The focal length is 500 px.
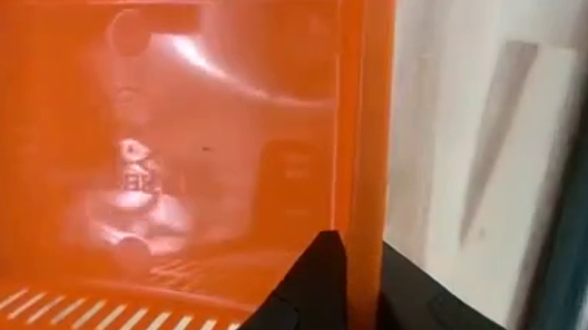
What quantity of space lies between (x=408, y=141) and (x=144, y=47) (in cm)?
13.5

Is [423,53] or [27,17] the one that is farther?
[423,53]

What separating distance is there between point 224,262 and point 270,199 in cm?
3.5

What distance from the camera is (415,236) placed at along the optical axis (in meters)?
0.27

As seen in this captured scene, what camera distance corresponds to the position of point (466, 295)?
28.4 centimetres

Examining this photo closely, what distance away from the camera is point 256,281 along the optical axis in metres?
0.21

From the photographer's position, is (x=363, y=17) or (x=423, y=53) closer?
(x=363, y=17)

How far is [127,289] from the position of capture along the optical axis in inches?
8.56

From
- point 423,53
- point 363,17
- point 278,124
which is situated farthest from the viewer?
point 423,53

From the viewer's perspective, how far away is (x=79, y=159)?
216 millimetres

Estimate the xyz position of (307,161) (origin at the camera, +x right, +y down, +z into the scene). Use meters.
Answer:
(0.005, -0.002, 0.196)

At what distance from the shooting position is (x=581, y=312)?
28.5 cm

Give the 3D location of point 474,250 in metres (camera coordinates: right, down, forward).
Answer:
(0.100, 0.048, 0.276)

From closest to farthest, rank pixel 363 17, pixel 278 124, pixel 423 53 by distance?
pixel 363 17, pixel 278 124, pixel 423 53

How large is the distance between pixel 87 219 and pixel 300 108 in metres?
0.11

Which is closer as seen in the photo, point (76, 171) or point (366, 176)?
point (366, 176)

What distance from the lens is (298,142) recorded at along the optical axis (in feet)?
0.64

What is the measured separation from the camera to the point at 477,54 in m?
0.25

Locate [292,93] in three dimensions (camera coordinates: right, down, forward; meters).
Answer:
(-0.001, -0.028, 0.192)

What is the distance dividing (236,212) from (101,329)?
0.07 m

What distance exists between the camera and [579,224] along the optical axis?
271mm

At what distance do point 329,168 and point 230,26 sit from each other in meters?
0.07
